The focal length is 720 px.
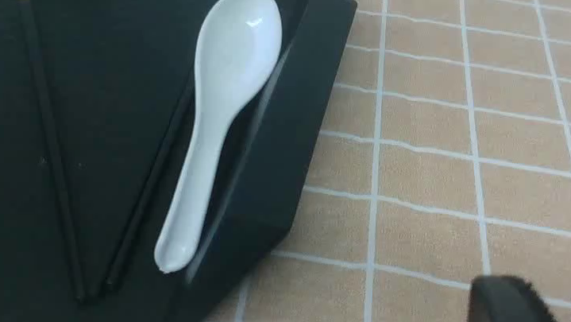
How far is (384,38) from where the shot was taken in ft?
1.402

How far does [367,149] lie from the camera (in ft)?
1.164

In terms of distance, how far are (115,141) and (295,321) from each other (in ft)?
0.408

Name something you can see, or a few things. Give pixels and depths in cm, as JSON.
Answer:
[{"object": "chopsticks", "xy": [47, 119], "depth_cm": 34.1}]

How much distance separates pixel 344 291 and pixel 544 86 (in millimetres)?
194

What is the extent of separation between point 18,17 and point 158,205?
161 mm

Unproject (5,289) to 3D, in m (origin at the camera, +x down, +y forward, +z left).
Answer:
(0.049, 0.271, 0.106)

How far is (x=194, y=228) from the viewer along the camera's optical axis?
0.922 ft

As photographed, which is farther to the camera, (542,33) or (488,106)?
(542,33)

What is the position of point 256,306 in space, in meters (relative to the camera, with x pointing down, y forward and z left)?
(0.056, 0.280, 0.011)

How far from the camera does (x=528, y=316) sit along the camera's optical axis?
3.76 inches

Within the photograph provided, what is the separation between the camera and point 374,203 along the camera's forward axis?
1.077 feet

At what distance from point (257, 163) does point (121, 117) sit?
8.9cm

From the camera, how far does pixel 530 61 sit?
425mm

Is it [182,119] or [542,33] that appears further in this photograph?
[542,33]

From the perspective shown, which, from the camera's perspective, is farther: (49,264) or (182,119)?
(182,119)

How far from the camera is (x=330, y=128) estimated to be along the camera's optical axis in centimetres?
36.3

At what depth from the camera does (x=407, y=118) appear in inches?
14.76
